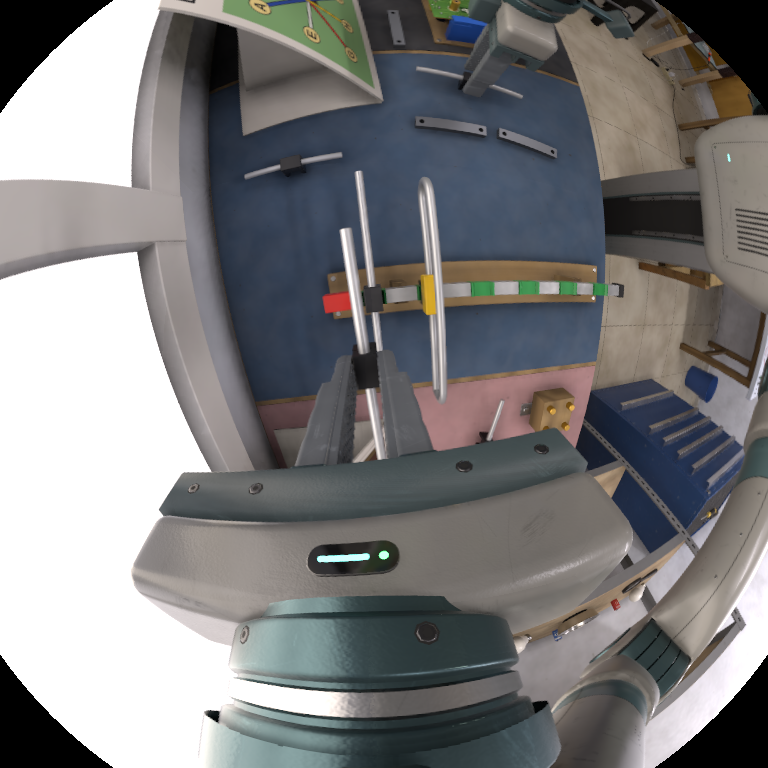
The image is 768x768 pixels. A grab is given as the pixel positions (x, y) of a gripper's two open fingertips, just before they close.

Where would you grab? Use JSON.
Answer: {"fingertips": [[381, 30], [407, 30]]}

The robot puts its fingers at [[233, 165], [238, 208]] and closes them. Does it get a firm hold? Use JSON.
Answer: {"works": false, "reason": "misses"}

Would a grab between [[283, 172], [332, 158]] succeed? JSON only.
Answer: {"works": false, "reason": "too_narrow"}

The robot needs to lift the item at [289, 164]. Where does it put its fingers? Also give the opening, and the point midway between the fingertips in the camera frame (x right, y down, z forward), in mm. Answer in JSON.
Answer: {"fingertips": [[295, 146], [301, 189]], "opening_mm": 66, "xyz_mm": [-108, -273, 272]}

